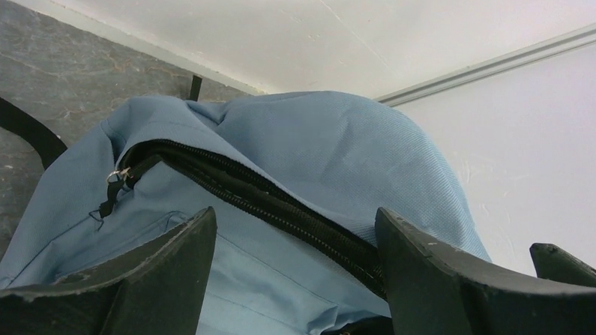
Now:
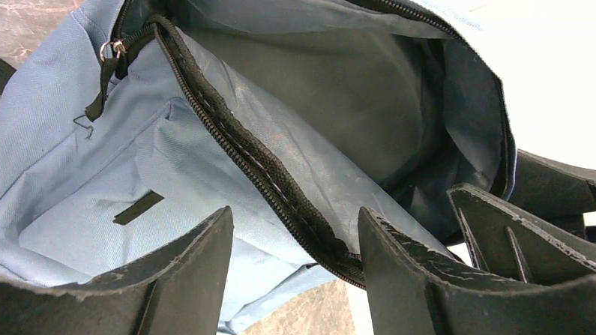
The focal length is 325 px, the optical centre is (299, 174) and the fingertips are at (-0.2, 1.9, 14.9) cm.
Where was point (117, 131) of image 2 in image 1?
[124, 228]
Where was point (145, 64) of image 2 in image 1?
[148, 184]
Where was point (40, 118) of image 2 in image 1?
[67, 202]
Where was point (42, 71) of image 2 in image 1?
[72, 167]
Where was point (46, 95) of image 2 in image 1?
[73, 186]
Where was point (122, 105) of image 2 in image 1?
[127, 212]
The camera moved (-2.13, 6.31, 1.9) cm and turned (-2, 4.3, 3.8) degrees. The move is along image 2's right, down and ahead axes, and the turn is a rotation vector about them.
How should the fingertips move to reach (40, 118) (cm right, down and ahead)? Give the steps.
In image 1: (67, 202)
Lens distortion: small
Corrected for the turn = (67, 202) rotated by (2, -4.3, -3.8) degrees = (31, 209)
Parallax in y = 209 - 118 = 91 px
Pixels from centre = 209 - 174 = 35 px
Depth = (focal length * move down - pixels from centre * move ahead) / parallax = (325 * 6.31 - 35 * 1.9) / 91 = (2050.75 - 66.5) / 91 = 1984.25 / 91 = 21.8 cm
Right of the camera ≈ -17.7 cm
Down from the camera ≈ -3.8 cm
From the fingertips = (right, down, depth) - fingertips = (-17.7, -3.8, 21.8) - (-0.2, 1.9, 14.9) = (-17.5, -5.7, 6.9) cm
Between the fingers? no
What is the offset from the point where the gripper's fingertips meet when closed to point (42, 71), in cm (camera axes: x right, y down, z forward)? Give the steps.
In image 1: (72, 167)
Lens distortion: small
Corrected for the turn = (72, 167) rotated by (2, -4.3, -3.8) degrees = (33, 172)
Parallax in y = 172 - 71 = 101 px
Pixels from centre = 172 - 174 = -2 px
Depth = (focal length * move down - pixels from centre * move ahead) / parallax = (325 * 6.31 - (-2) * 1.9) / 101 = (2050.75 - (-3.8)) / 101 = 2054.55 / 101 = 20.3 cm
Right of the camera ≈ -16.3 cm
Down from the camera ≈ -6.5 cm
From the fingertips = (right, down, depth) - fingertips = (-16.3, -6.5, 20.3) - (-0.2, 1.9, 14.9) = (-16.1, -8.4, 5.4) cm
Between the fingers? no
